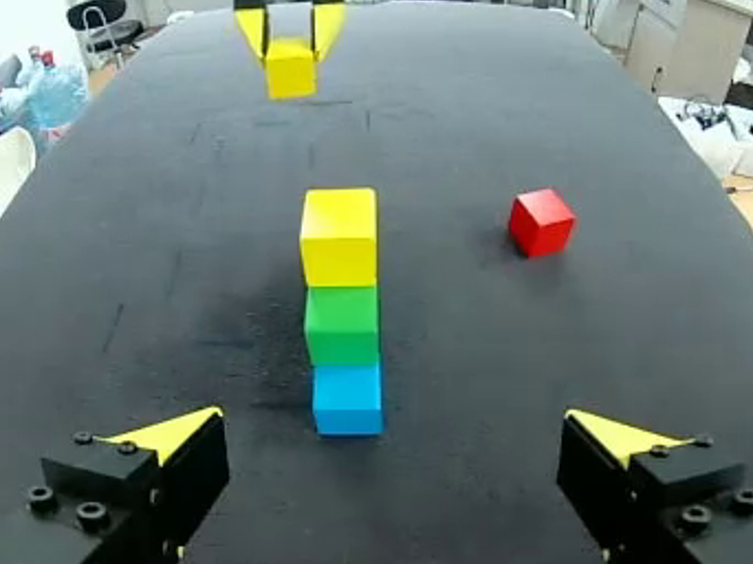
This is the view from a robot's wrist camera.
is the green cube located at [342, 316] thinner than 6 cm across -> yes
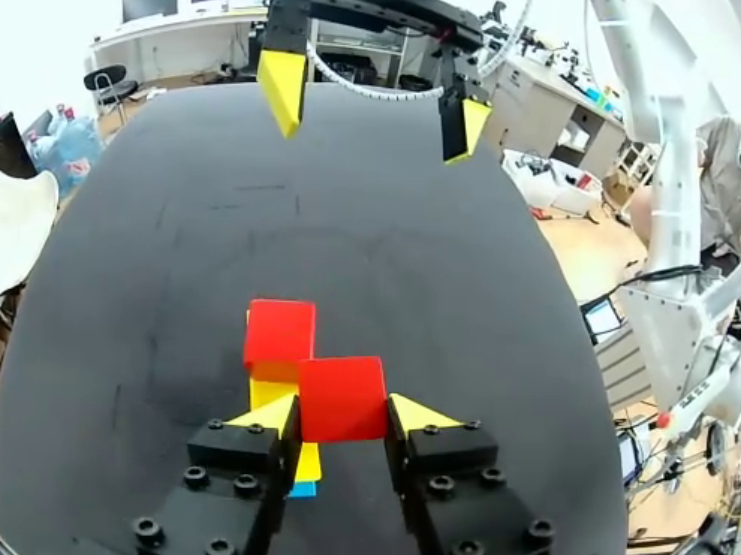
is the red cube located at [343, 392] thinner than 5 cm across -> yes
